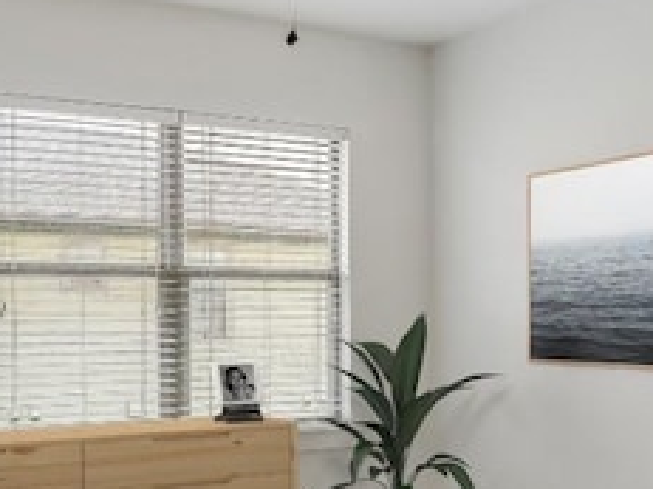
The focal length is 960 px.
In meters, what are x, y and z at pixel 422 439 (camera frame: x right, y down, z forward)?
(0.47, 0.96, 4.64)

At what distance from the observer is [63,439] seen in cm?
346

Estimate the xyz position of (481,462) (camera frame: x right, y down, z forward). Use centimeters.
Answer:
(72, 101, 440)

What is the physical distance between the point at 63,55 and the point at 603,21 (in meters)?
2.17

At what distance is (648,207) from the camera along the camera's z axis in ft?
12.2

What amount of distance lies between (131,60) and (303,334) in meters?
1.47

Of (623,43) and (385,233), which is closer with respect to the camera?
(623,43)

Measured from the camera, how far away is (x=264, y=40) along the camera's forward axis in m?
4.43

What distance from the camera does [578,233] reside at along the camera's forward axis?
3.99 metres

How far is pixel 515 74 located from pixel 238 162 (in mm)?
1295

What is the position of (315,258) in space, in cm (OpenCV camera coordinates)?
(-6, 7, 460)

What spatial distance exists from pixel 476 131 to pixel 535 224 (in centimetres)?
62

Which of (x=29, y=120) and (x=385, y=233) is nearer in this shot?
(x=29, y=120)

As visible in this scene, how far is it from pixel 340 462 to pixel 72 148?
1.90 m

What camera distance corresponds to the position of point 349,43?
468 cm

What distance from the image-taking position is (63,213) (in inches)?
156

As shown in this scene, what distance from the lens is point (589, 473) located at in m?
3.87

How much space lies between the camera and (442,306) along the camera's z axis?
473cm

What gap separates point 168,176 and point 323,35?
1.04 m

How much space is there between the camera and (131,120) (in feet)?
13.5
